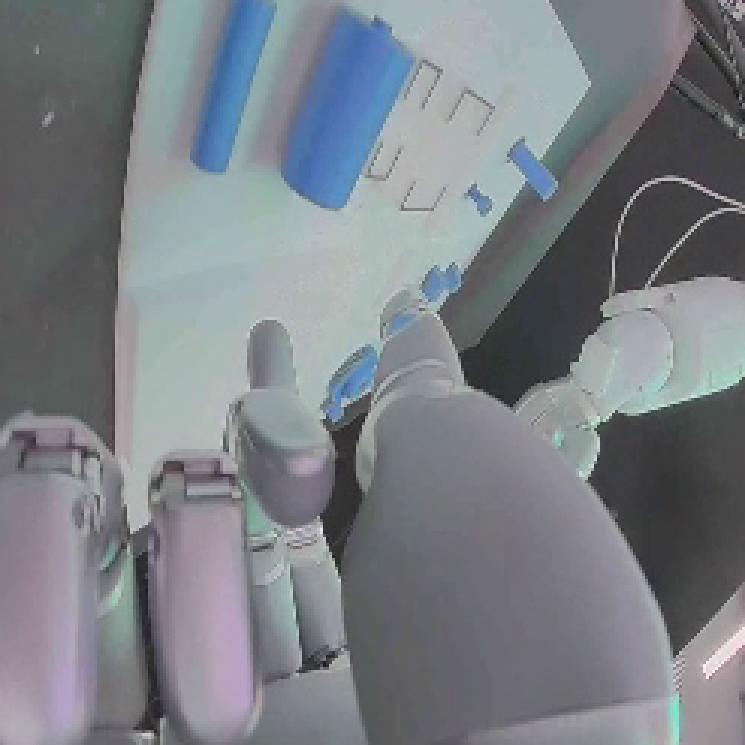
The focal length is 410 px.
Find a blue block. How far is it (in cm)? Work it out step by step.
Location: (360, 70)
Edge pixels: (301, 193), (382, 25)
Size in pixels = √((382 - 301)² + (193 - 25)²) = 187 px
Physical size ≈ 6.0 cm
Depth = focal length · physical size / size in pixels = 410 · 6.0 / 187 = 13.2 cm
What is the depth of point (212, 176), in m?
0.142
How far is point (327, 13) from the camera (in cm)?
12.0
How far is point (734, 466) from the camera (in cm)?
72.7
